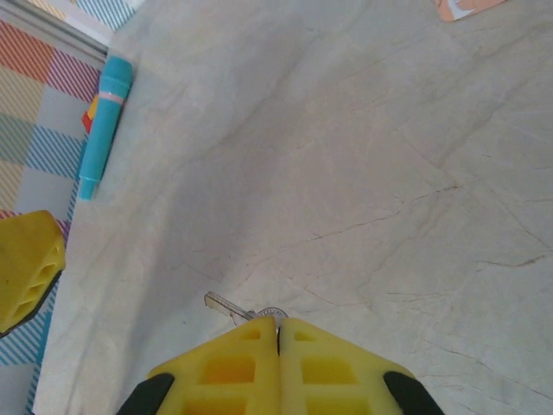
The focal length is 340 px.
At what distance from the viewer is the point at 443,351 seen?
18.4cm

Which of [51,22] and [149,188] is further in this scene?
[51,22]

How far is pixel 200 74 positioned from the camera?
421mm

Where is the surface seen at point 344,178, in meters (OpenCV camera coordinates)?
(0.053, -0.022, 0.250)

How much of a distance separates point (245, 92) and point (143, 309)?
0.268 metres

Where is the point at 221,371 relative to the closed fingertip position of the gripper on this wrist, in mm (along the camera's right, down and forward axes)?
(-12, 0, -20)

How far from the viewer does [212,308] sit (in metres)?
0.312

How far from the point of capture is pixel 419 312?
0.196 meters

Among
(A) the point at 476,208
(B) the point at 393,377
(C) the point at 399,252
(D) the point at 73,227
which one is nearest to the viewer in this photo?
(B) the point at 393,377

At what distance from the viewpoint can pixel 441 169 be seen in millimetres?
206

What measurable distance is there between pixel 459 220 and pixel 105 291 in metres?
0.439

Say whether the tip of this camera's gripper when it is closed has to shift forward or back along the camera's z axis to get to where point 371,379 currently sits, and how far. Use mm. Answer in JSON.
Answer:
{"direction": "back", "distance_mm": 31}

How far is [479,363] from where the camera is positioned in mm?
172

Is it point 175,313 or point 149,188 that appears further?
point 149,188

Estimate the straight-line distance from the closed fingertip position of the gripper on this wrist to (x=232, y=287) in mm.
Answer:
215

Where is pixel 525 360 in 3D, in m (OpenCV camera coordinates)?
(0.121, 0.073, 0.161)

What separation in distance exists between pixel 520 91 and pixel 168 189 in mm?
349

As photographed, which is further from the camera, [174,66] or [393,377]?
[174,66]

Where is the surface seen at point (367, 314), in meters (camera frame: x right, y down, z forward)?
(0.061, 0.067, 0.216)

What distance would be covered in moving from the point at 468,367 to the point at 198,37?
0.458 m

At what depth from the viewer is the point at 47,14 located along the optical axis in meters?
0.658

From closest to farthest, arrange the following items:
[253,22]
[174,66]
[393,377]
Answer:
[393,377] < [253,22] < [174,66]

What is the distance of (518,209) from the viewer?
0.176 meters

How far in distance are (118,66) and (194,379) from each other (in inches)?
22.97

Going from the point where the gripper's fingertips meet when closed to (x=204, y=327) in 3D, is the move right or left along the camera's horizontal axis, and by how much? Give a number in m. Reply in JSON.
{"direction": "left", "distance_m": 0.065}

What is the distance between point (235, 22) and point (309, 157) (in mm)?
225

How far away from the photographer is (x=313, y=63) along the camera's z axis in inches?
11.71
